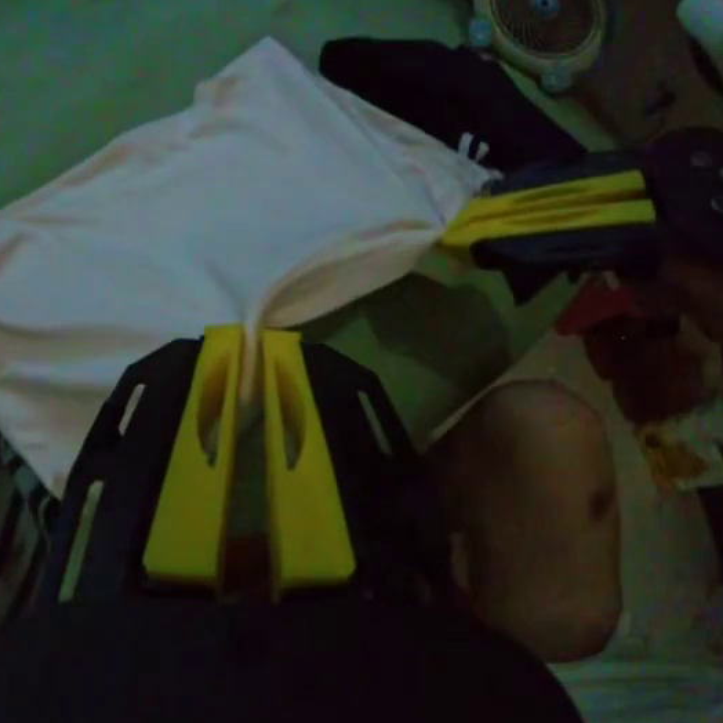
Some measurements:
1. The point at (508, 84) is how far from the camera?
76.5 cm
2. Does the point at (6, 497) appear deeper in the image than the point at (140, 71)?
no
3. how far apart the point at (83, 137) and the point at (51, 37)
51.1 cm
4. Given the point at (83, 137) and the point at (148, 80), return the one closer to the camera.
the point at (83, 137)
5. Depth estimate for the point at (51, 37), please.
52.8 cm
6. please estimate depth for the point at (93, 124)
47.5 cm
